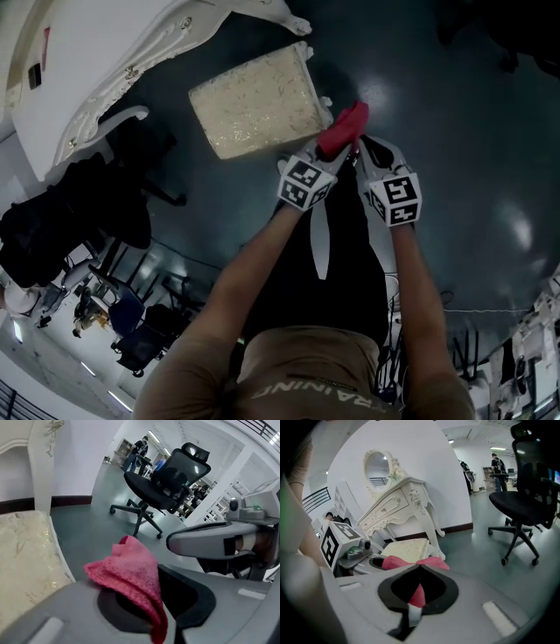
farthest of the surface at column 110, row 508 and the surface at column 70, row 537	surface at column 110, row 508
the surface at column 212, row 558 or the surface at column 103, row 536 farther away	surface at column 103, row 536
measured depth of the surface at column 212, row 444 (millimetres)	1718
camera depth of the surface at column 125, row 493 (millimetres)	1575
